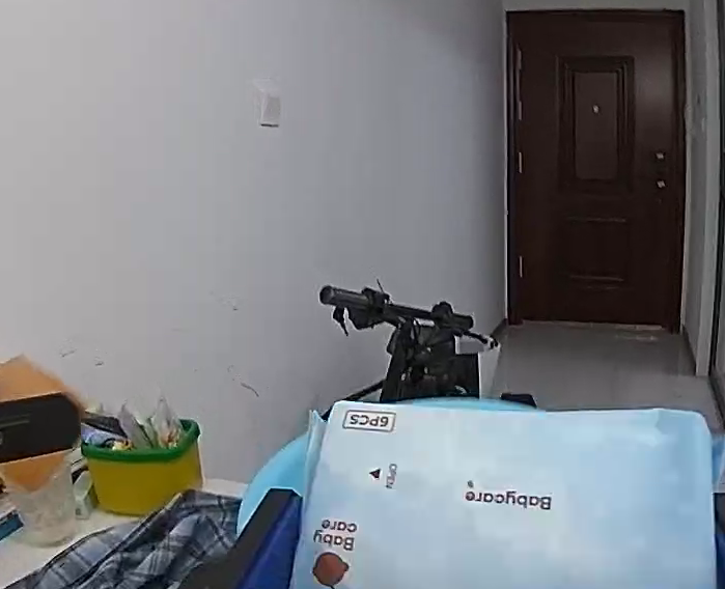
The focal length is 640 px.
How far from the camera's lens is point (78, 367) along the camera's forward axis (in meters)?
1.029

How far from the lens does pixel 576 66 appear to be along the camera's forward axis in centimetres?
389.5

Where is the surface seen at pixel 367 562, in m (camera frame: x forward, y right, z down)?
(0.102, 0.000, 0.045)

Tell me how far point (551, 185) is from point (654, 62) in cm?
110.5

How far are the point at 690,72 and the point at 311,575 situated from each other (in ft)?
13.811

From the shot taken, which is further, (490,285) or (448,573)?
(490,285)

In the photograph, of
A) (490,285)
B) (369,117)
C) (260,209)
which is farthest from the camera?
(490,285)

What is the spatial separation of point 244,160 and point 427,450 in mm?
1443

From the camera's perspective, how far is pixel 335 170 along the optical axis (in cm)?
191.6

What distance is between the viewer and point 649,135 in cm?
378.1

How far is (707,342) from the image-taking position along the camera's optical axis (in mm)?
3074

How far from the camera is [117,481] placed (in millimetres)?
674

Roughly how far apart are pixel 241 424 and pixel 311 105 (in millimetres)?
887

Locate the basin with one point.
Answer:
[269, 484]

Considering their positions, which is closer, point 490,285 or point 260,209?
point 260,209

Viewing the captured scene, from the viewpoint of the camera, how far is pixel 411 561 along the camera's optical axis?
0.331 feet

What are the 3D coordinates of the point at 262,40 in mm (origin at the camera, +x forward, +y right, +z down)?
(1496, -268, -627)

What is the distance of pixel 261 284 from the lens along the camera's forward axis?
62.45 inches
